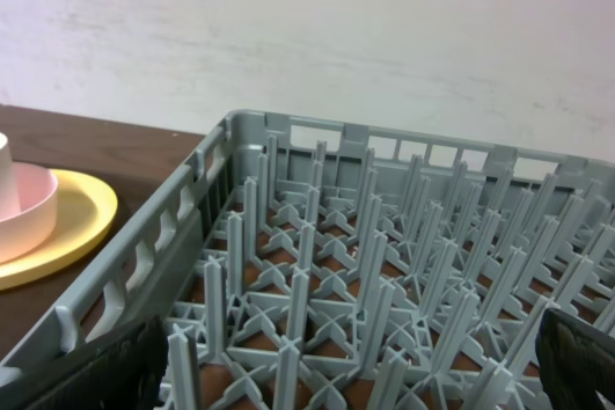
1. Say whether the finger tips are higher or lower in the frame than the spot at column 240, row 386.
The finger tips are higher in the frame.
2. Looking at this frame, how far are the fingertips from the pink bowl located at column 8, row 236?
The gap is 33.2 cm.
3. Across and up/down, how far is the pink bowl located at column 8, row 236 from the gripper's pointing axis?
Move 26.6 cm left and 7.3 cm down.
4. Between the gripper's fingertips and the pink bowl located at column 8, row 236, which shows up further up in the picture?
The pink bowl located at column 8, row 236 is further up in the picture.
